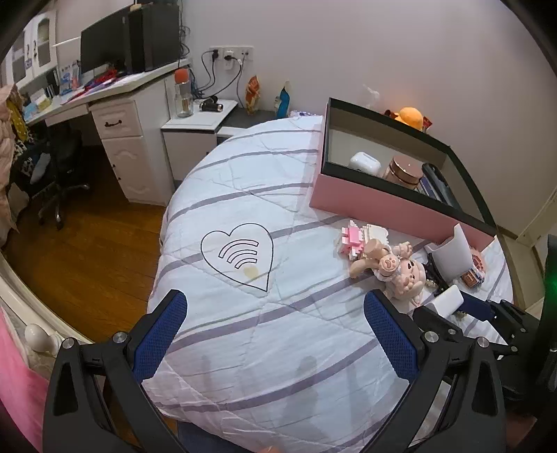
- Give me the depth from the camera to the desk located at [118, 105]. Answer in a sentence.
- The camera is separated from the desk located at [118, 105] by 61.0 centimeters.
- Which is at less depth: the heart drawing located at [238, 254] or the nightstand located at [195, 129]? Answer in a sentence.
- Of the heart drawing located at [238, 254] and the nightstand located at [195, 129], the camera is closer to the heart drawing.
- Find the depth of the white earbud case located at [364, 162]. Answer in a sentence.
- From where the picture was taken, the white earbud case located at [364, 162] is about 26.3 centimeters away.
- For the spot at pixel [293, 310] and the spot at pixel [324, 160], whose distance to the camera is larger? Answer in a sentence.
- Of the spot at pixel [293, 310] and the spot at pixel [324, 160], the camera is farther from the spot at pixel [324, 160].
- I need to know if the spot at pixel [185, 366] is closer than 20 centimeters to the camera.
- Yes
